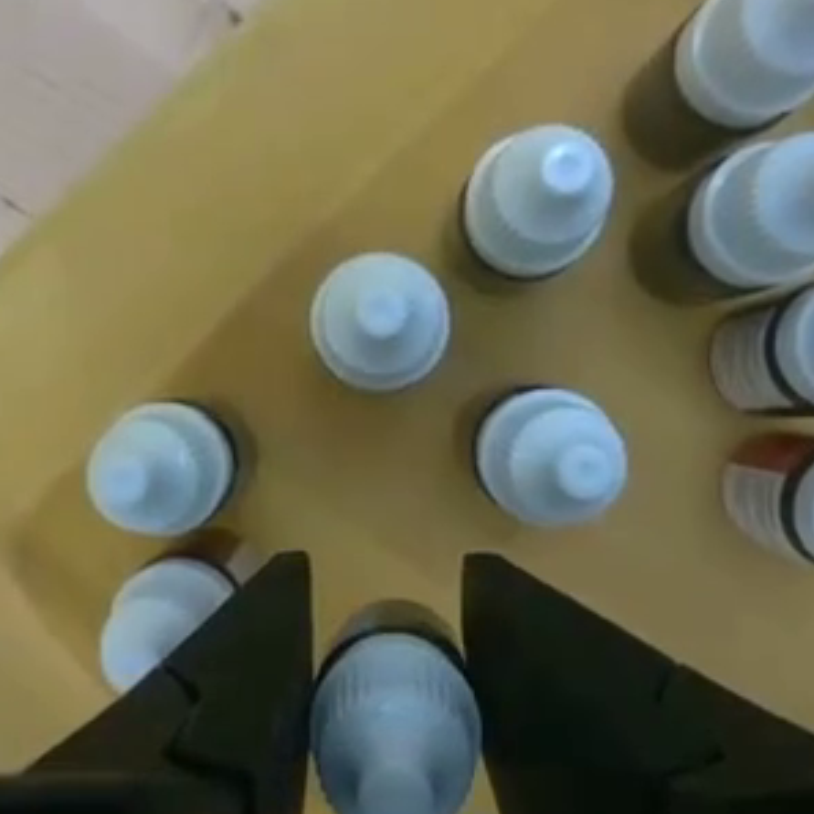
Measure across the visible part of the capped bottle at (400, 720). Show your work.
Real size ≈ 1.6 cm
Endpoints: (313, 720), (481, 720)
Apparent size = 481 - 313 = 168 px
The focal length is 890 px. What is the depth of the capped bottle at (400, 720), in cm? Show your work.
Distance from the camera = focal length * real size / apparent size = 890 * 1.6 / 168 = 8.5 cm
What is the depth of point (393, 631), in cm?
9.4
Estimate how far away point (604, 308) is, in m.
0.14
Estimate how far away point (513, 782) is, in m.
0.09
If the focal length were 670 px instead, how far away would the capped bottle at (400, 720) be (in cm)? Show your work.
Distance from the camera = focal length * real size / apparent size = 670 * 1.6 / 168 = 6.4 cm
